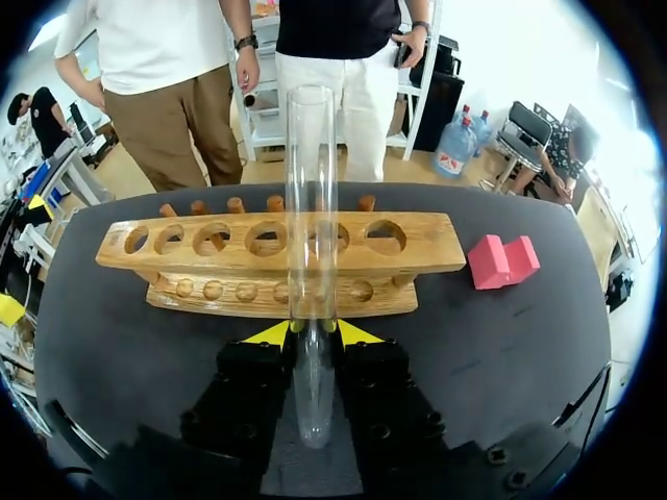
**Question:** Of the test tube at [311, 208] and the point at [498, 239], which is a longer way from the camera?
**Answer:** The point at [498, 239].

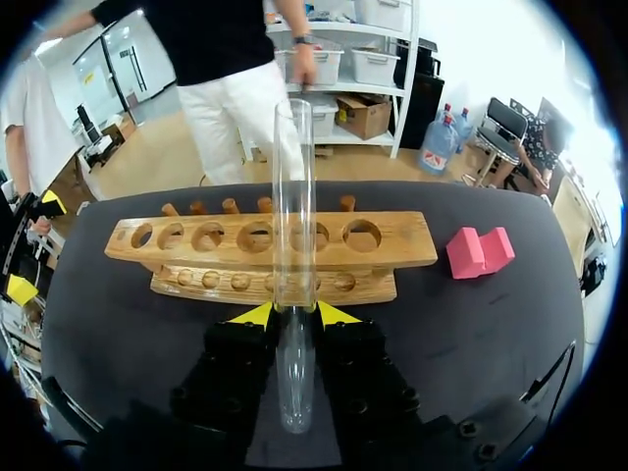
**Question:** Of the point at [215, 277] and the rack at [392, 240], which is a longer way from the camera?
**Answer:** The point at [215, 277].

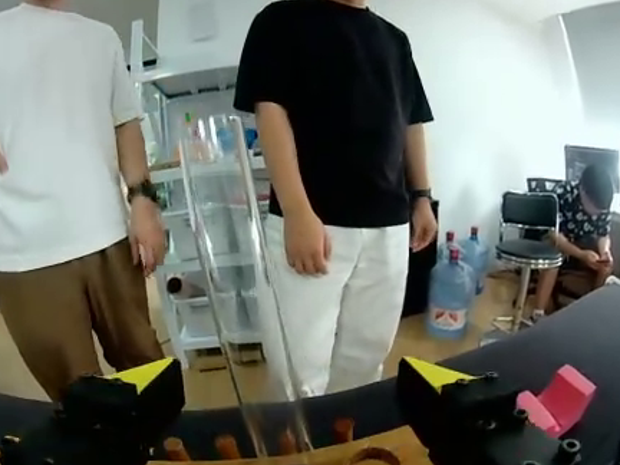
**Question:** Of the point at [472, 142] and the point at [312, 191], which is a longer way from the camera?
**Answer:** The point at [472, 142].

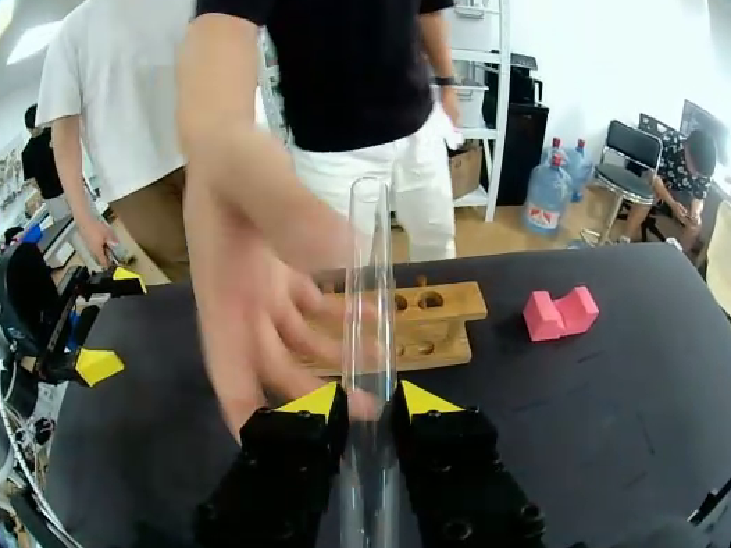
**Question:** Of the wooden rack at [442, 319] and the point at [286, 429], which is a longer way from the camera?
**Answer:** The wooden rack at [442, 319].

